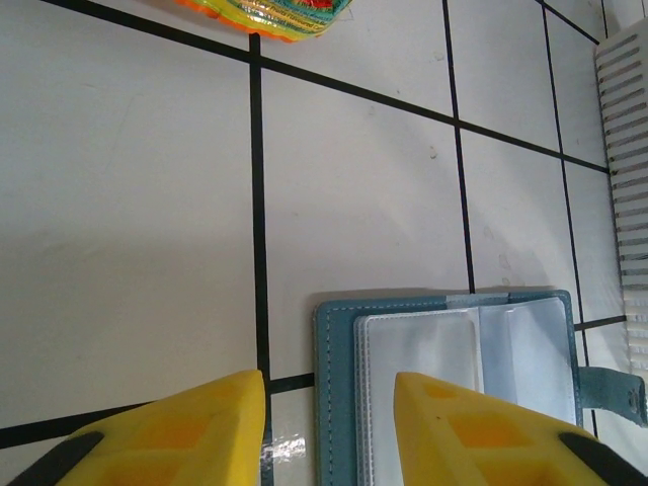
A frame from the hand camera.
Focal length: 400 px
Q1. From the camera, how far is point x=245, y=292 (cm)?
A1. 11.4 cm

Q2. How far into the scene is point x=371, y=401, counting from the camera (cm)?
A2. 12.4 cm

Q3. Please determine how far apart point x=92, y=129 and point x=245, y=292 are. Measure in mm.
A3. 57 mm

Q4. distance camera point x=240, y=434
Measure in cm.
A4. 6.9 cm

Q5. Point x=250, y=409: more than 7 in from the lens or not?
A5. no

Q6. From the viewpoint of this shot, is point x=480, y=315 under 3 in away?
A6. no

